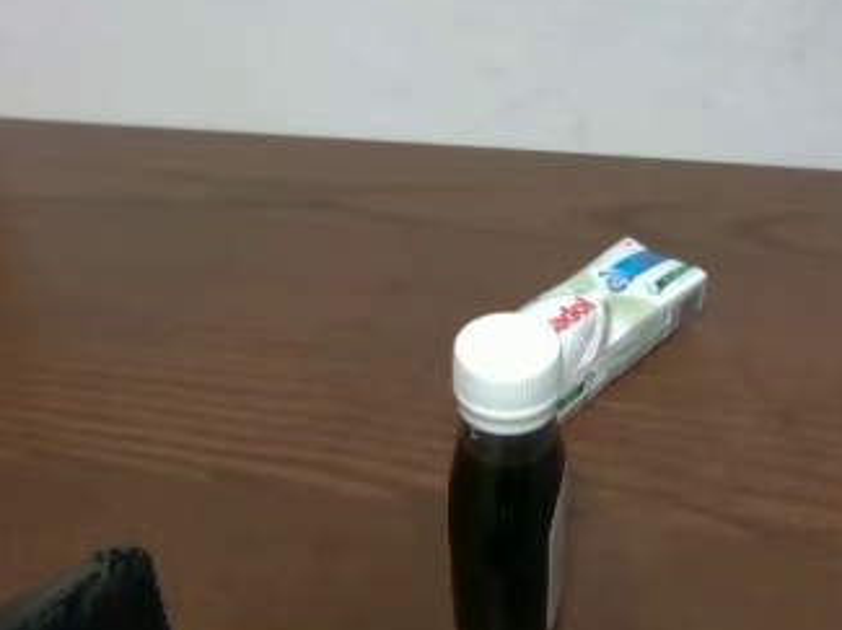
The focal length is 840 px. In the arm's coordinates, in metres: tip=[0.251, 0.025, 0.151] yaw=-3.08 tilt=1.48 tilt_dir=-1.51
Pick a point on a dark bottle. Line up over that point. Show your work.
Dark bottle: at (511, 449)
Going straight down, the gripper lands: below the image
Gap right in the image ≈ -0.004 m
Gap up in the image ≈ 0.111 m
Image right, in the arm's axes = (cos(yaw), sin(yaw)) = (cos(-3.08), sin(-3.08)) = (-0.998, -0.062)
Image up, in the arm's axes = (-sin(yaw), cos(yaw)) = (0.062, -0.998)
Move = gap right × image right + gap up × image up = -0.004 × (-0.998, -0.062) + 0.111 × (0.062, -0.998) = (0.011, -0.111) m
New position = tip + move = (0.251, 0.025) + (0.011, -0.111) = (0.262, -0.086) m
Distance to move = √(0.011² + (-0.111)²) = 0.112 m
Lined up before the move (within 0.02 m)? 0.112 ≥ 0.02, so no
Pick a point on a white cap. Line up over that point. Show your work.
White cap: at (511, 366)
Going straight down, the gripper lands: below the image
Gap right in the image ≈ -0.005 m
Gap up in the image ≈ 0.119 m
Image right, in the arm's axes = (cos(yaw), sin(yaw)) = (cos(-3.08), sin(-3.08)) = (-0.998, -0.062)
Image up, in the arm's axes = (-sin(yaw), cos(yaw)) = (0.062, -0.998)
Move = gap right × image right + gap up × image up = -0.005 × (-0.998, -0.062) + 0.119 × (0.062, -0.998) = (0.012, -0.118) m
New position = tip + move = (0.251, 0.025) + (0.012, -0.118) = (0.263, -0.093) m
Distance to move = √(0.012² + (-0.118)²) = 0.119 m
Lined up before the move (within 0.02 m)? 0.119 ≥ 0.02, so no
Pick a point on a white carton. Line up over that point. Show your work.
White carton: at (620, 307)
Going straight down, the gripper lands: below the image
Gap right in the image ≈ 0.043 m
Gap up in the image ≈ 0.273 m
Image right, in the arm's axes = (cos(yaw), sin(yaw)) = (cos(-3.08), sin(-3.08)) = (-0.998, -0.062)
Image up, in the arm's axes = (-sin(yaw), cos(yaw)) = (0.062, -0.998)
Move = gap right × image right + gap up × image up = 0.043 × (-0.998, -0.062) + 0.273 × (0.062, -0.998) = (-0.026, -0.275) m
New position = tip + move = (0.251, 0.025) + (-0.026, -0.275) = (0.225, -0.250) m
Distance to move = √((-0.026)² + (-0.275)²) = 0.276 m
Lined up before the move (within 0.02 m)? 0.276 ≥ 0.02, so no
